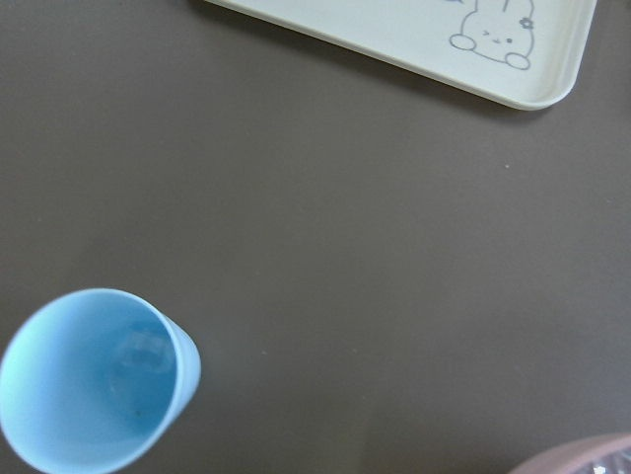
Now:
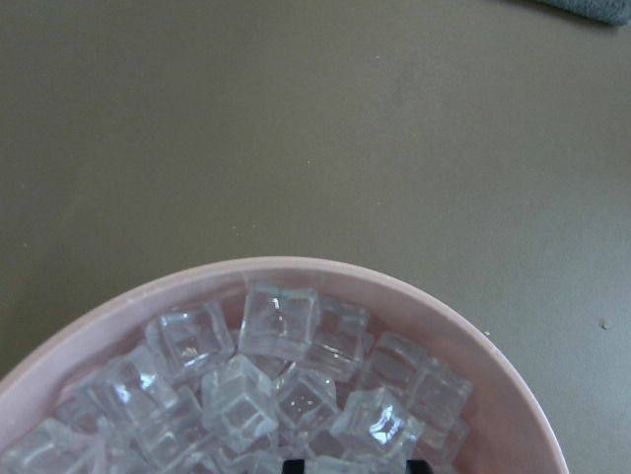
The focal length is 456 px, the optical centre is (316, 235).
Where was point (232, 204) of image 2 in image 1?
[514, 347]
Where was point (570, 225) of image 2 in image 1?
out of view
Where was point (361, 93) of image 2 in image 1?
[603, 234]
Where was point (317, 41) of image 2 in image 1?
[558, 196]
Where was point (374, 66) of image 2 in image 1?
[609, 209]
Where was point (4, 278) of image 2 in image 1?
[355, 427]
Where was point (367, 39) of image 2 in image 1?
[598, 186]
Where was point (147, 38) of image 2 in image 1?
[425, 216]
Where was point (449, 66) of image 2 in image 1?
out of view
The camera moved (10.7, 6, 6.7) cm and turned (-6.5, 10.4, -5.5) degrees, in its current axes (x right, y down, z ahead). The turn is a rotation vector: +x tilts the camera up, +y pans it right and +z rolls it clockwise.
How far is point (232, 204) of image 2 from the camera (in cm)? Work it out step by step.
In image 1: (514, 347)
Lens distortion: small
Corrected for the turn = (514, 347) rotated by (6.5, -10.4, 5.5) degrees = (411, 302)
Disparity in x = 411 - 232 = 179 px
Pixels from centre = 411 - 316 = 95 px
Depth = (focal length * move right - pixels from centre * move ahead) / disparity = (456 * 10.7 - 95 * 6.7) / 179 = (4879.2 - 636.5) / 179 = 4242.7 / 179 = 23.7 cm
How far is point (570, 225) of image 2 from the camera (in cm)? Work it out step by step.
In image 1: out of view, so can't triangulate
Estimated depth: about 28.3 cm
